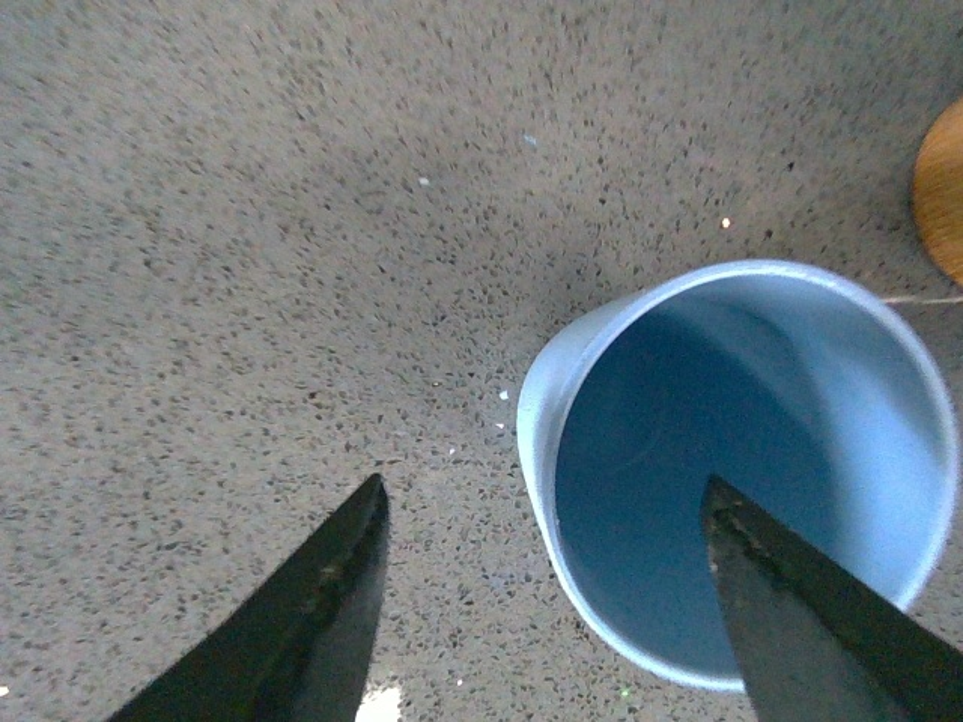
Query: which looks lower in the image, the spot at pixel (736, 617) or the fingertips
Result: The spot at pixel (736, 617) is lower in the image.
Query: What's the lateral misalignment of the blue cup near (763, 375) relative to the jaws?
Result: Something like 61 millimetres to the right.
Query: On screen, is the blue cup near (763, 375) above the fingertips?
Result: Yes.
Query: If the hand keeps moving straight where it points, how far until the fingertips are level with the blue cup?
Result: About 50 millimetres along the axis.
